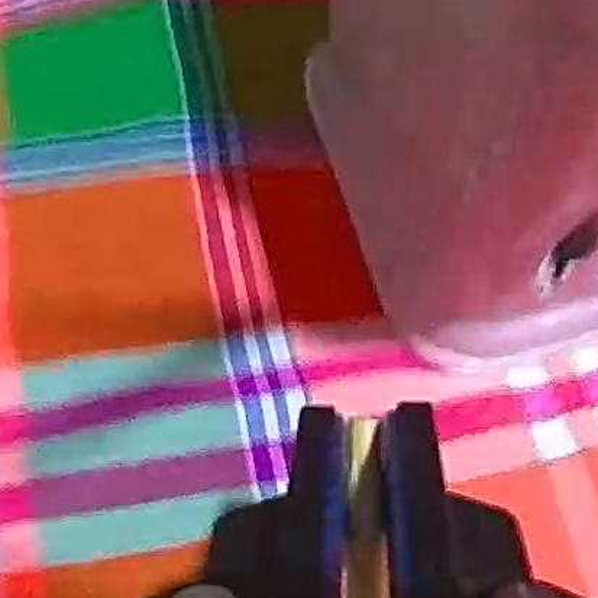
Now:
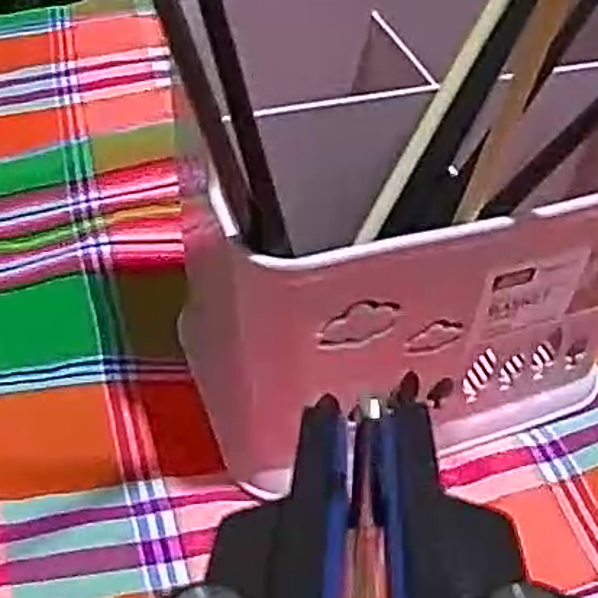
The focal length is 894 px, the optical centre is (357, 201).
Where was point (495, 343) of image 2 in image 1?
out of view
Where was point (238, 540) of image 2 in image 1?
on the gripper
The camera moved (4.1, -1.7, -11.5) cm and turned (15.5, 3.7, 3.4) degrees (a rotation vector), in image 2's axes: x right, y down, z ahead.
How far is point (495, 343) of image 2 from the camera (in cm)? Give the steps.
Match in image 1: out of view, so can't triangulate
Estimated depth ≈ 28.2 cm
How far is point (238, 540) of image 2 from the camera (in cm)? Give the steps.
Match in image 1: it moves with the camera, so can't triangulate
Estimated depth ≈ 9.4 cm
